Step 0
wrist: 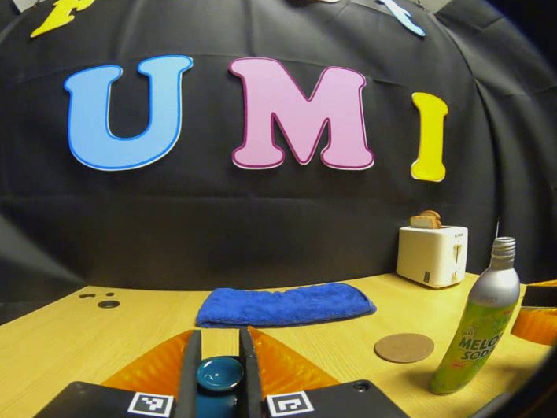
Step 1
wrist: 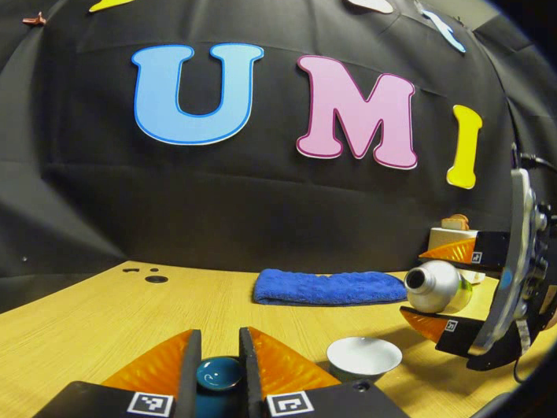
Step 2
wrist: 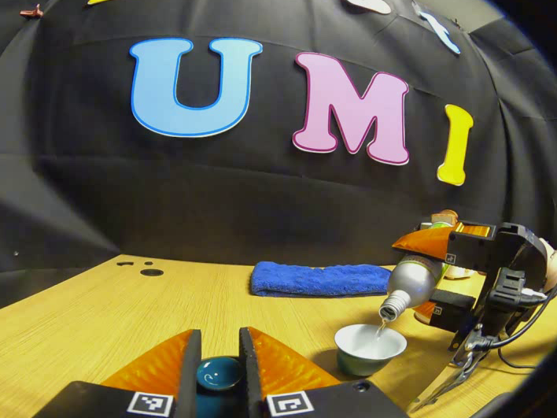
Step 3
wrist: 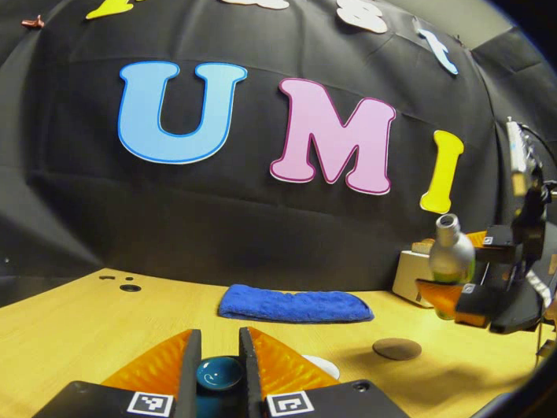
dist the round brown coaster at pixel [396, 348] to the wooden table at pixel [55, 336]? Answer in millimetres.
552
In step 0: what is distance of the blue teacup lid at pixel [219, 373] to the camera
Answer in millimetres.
94
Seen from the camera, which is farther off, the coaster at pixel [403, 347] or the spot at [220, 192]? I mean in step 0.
spot at [220, 192]
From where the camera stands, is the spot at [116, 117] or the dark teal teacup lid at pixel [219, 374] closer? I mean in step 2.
dark teal teacup lid at pixel [219, 374]
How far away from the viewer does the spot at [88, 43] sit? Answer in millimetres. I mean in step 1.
412
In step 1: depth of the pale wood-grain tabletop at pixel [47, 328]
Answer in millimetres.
178
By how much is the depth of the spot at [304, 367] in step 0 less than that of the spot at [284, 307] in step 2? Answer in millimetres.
311
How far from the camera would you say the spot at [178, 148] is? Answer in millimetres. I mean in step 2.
536
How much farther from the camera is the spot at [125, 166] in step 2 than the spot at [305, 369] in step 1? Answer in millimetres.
420
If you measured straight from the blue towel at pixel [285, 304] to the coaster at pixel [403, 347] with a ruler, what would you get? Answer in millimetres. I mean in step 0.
267
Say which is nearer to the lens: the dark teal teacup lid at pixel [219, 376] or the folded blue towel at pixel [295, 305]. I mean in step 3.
dark teal teacup lid
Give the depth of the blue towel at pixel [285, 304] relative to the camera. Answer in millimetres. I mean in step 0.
479
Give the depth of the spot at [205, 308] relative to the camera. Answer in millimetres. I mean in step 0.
438
